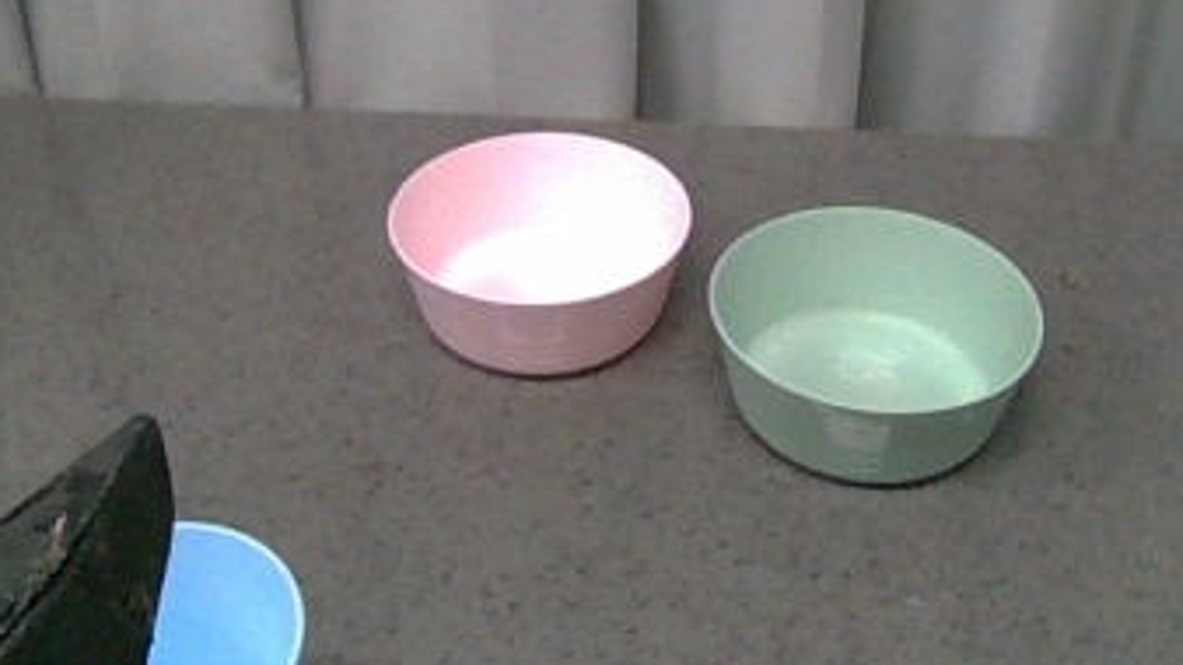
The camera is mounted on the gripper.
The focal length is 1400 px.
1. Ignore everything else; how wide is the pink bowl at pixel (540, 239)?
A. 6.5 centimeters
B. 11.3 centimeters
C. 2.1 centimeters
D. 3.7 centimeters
B.
